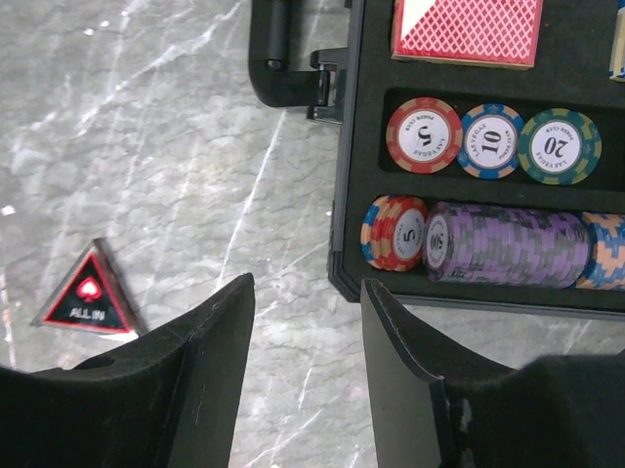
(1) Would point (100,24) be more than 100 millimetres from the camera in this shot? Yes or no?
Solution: yes
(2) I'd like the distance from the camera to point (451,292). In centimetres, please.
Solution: Around 21.7 centimetres.
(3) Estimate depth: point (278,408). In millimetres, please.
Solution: 284 millimetres, roughly.
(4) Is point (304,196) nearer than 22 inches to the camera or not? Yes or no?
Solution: yes
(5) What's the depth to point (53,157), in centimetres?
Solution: It's roughly 26.3 centimetres from the lens.
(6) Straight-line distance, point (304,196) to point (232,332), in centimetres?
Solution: Just about 15.9 centimetres.
